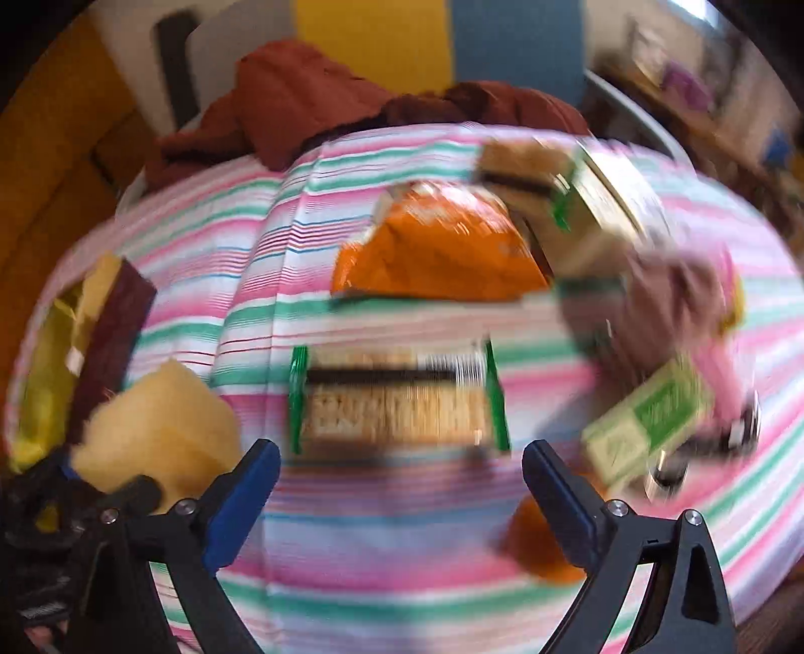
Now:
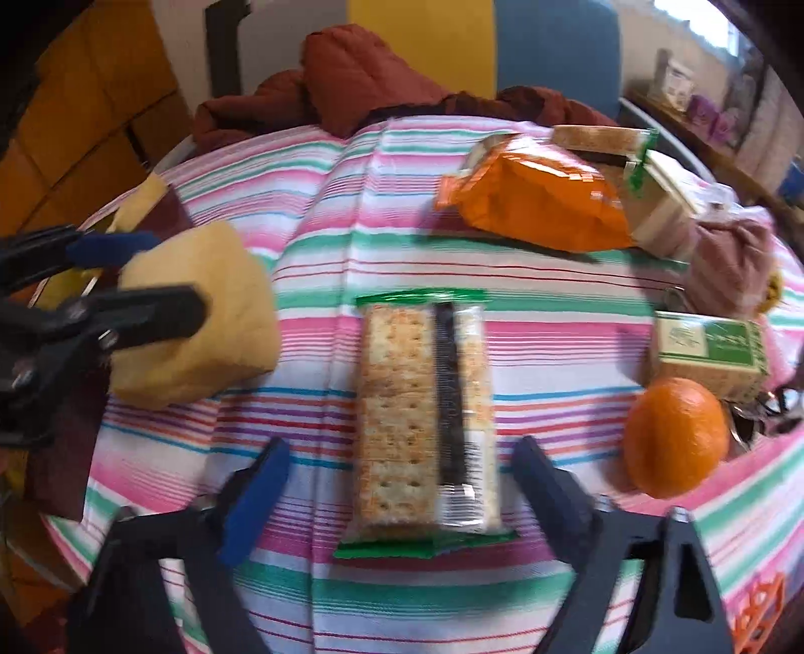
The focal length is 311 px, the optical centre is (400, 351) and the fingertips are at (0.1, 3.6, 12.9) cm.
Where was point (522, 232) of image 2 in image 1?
[427, 289]
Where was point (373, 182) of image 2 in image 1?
[297, 236]
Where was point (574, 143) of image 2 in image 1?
[500, 164]
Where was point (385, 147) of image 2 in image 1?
[314, 185]
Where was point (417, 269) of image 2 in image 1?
[332, 338]
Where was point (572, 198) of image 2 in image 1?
[470, 256]
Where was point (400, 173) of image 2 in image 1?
[324, 220]
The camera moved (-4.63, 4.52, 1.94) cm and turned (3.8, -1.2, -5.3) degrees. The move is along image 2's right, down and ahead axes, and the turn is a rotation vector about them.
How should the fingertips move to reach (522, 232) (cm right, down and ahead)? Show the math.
Match in image 1: (427, 289)
Lens distortion: too large to triangulate
Depth by eye ~ 15.3 cm
Right of the camera ~ 6.7 cm
Down from the camera ~ -6.6 cm
Offset = (right, down, depth) - fingertips = (6.7, -6.6, 15.3) - (0.1, 3.6, 12.9) = (6.6, -10.2, 2.4) cm
Between the fingers? no
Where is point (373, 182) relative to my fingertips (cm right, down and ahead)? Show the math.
Match in image 1: (297, 236)
Lens distortion: too large to triangulate
Depth by eye ~ 20.6 cm
Right of the camera ~ -2.0 cm
Down from the camera ~ -12.6 cm
Offset = (right, down, depth) - fingertips = (-2.0, -12.6, 20.6) - (0.1, 3.6, 12.9) = (-2.1, -16.2, 7.7) cm
Between the fingers? no
